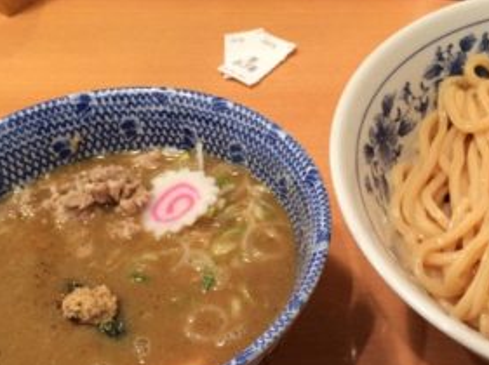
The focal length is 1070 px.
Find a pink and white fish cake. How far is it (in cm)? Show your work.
Location: (178, 200)
Opposite edges: (143, 226), (211, 178)
Span in pixels = sqrt((211 - 143)**2 + (226 - 178)**2) = 83 px
Physical span ~ 4.2 cm
Distance = focal length * physical span / span in pixels = 1070 * 4.2 / 83 = 54.1 cm
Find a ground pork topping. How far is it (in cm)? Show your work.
Location: (103, 192)
Opposite edges: (51, 199), (145, 186)
Span in pixels = sqrt((145 - 51)**2 + (199 - 186)**2) = 95 px
Physical span ~ 4.7 cm
Distance = focal length * physical span / span in pixels = 1070 * 4.7 / 95 = 52.9 cm
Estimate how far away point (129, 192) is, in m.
0.54
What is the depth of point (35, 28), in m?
0.72
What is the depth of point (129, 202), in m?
0.53
